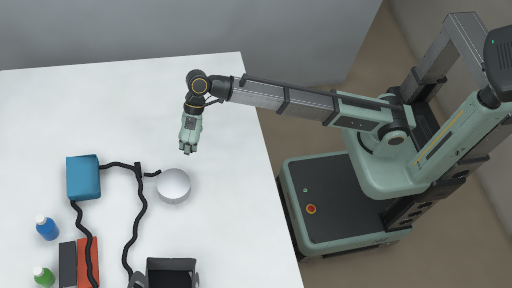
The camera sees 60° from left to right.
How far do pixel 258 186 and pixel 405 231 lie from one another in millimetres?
898

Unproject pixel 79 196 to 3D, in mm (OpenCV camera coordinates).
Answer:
(-579, 172, 1464)

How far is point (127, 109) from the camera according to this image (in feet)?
5.609

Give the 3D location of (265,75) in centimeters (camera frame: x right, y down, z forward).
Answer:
(5.6, -40.3, 262.6)

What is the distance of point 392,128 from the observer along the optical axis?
1.530 meters

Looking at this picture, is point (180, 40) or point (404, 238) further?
point (404, 238)

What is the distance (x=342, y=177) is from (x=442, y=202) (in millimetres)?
713

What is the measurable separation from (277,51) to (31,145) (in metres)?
1.372

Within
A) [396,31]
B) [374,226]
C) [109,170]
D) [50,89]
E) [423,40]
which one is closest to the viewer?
[109,170]

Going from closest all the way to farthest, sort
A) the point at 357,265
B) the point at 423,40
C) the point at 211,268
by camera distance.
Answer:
the point at 211,268, the point at 357,265, the point at 423,40

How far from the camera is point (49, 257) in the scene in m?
1.393

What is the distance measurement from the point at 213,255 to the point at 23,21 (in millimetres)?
1321

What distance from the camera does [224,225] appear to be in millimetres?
1522

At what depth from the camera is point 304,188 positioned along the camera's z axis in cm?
215.2

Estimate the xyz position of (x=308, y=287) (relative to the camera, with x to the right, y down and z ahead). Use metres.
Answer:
(0.256, 0.699, 2.172)

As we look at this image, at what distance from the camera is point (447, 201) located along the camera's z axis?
2.525 meters

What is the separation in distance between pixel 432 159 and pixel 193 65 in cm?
100.4

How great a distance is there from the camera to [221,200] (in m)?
1.568

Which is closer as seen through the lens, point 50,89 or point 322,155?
point 50,89

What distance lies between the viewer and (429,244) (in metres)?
2.374

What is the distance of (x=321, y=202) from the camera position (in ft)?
6.981

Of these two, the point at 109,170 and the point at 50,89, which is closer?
the point at 109,170

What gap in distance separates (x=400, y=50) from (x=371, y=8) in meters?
0.867
